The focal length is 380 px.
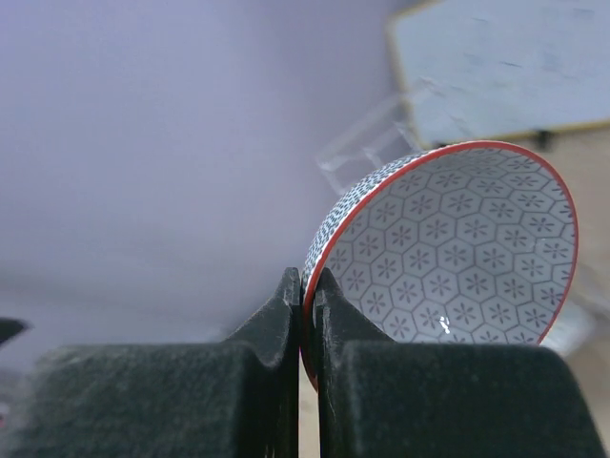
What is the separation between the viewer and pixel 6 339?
1.317 feet

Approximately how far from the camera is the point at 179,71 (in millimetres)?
518

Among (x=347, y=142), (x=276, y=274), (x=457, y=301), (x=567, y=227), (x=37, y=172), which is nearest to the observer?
(x=567, y=227)

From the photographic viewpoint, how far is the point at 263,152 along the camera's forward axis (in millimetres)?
618

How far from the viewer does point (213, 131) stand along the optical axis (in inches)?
22.56

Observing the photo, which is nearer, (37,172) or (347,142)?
(37,172)

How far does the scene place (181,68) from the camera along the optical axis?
20.34 inches

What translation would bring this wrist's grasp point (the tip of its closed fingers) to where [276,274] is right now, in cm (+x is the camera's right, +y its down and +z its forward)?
(-6.7, 6.4, 59.6)

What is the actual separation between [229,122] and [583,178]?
0.489m

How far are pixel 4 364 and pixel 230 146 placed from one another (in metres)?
0.538

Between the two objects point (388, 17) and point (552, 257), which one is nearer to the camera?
point (552, 257)

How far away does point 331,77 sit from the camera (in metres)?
0.592

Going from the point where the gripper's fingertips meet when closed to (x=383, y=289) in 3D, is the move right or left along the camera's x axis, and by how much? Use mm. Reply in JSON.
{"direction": "right", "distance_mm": 35}

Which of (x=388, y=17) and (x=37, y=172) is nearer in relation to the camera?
(x=37, y=172)

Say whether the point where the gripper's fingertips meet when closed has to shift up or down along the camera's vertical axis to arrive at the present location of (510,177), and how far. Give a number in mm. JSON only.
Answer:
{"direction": "up", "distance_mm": 39}

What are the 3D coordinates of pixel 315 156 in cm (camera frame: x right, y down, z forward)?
(0.6, -13.4, 65.2)

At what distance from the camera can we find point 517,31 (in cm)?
46.6

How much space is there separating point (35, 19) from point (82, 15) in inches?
1.98

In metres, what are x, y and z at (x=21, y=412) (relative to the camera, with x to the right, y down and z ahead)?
(-0.024, 0.015, 0.031)

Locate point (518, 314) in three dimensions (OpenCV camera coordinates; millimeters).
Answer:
(92, 36, 166)

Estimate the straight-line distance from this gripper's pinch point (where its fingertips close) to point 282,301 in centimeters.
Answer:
4.7

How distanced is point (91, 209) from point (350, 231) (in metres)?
0.541

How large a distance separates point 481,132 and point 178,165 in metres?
0.465

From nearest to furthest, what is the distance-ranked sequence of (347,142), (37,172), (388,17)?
(37,172) < (388,17) < (347,142)

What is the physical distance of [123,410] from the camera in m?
0.031

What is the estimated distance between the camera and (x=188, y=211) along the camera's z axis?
2.041ft

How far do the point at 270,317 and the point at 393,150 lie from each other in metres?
0.642
